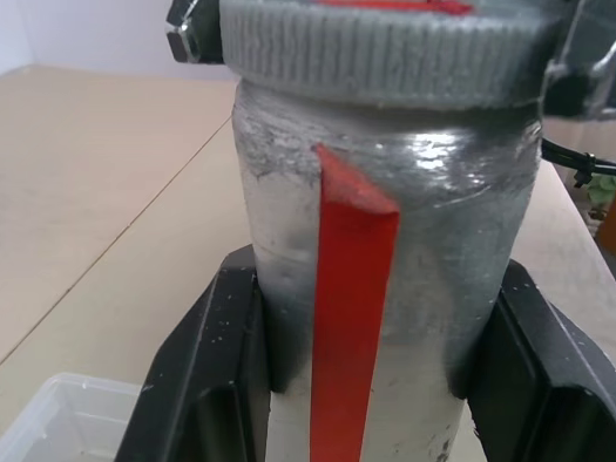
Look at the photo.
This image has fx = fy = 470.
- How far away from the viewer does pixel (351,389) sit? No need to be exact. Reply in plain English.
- I'd say 3in.
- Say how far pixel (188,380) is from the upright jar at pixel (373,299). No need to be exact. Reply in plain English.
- Straight line: 1in.
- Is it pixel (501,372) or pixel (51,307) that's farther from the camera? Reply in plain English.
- Probably pixel (51,307).
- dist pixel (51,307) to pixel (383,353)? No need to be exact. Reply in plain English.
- 11in or so.
